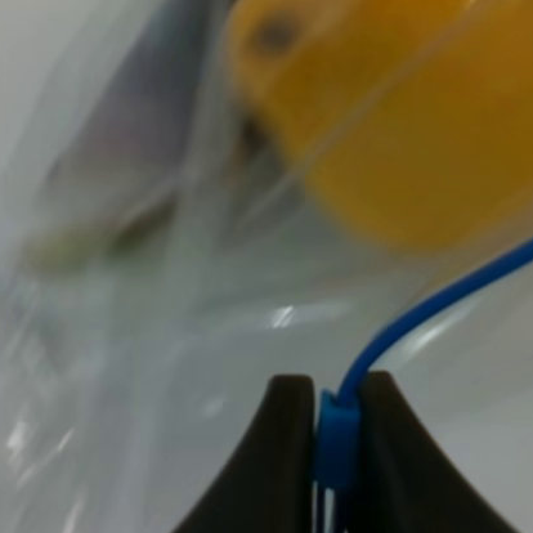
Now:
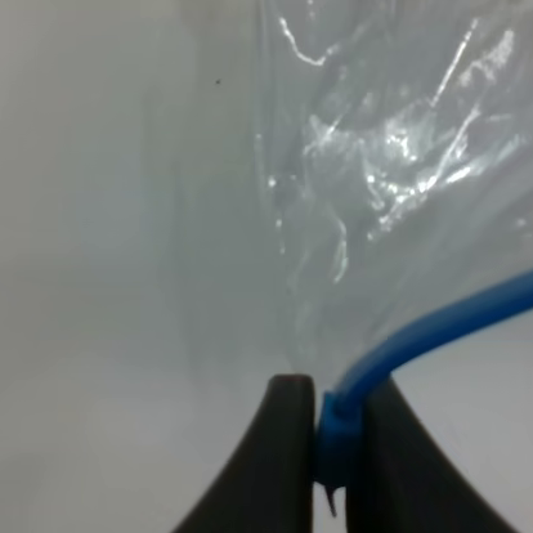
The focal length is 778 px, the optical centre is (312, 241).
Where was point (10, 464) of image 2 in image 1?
out of view
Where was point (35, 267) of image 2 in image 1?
out of view
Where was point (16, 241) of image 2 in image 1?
out of view
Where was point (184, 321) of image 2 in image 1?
out of view
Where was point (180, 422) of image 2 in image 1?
out of view
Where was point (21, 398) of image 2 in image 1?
out of view
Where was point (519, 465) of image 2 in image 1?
out of view
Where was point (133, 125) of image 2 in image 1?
out of view
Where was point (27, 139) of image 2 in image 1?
out of view
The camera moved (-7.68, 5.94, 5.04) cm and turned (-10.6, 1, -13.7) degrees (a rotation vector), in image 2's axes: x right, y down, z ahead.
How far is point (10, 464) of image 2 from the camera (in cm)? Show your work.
Match in image 1: out of view, so can't triangulate
Depth by eye ≈ 21.5 cm
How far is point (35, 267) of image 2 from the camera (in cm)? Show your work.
Match in image 1: out of view, so can't triangulate
Depth by eye ≈ 21.8 cm
